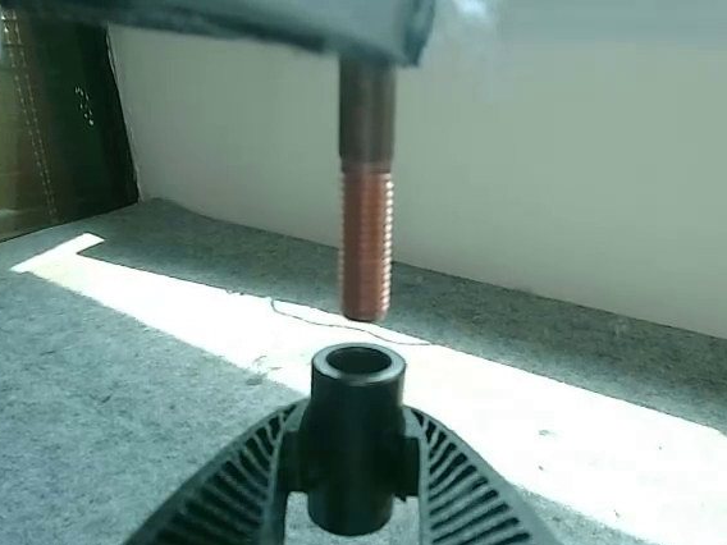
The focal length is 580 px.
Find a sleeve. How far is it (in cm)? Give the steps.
Pixel: (355, 410)
Opposite edges: (352, 343), (352, 535)
Apparent size = 535 − 343 = 192 px
True size ≈ 4.0 cm
Distance = focal length × true size ÷ apparent size = 580 × 4.0 ÷ 192 = 12.1 cm
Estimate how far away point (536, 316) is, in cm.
46.6
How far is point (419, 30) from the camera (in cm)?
8.1
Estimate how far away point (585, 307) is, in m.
0.479
